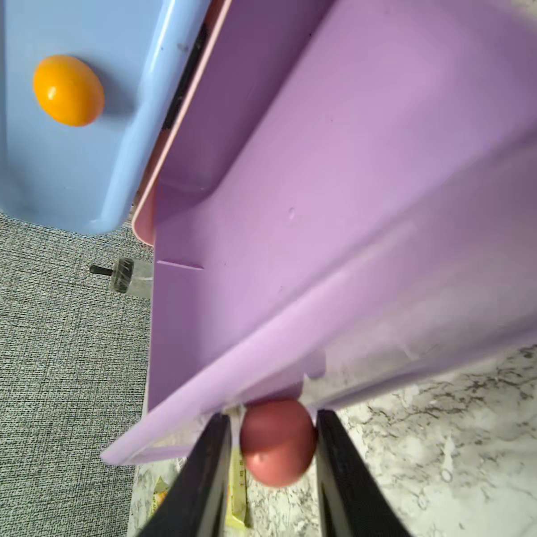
(1) Is the yellow packet seen at (236, 506) less than 10 cm from the gripper's fingertips? Write 1 for yes and 0 for no.
Solution: 0
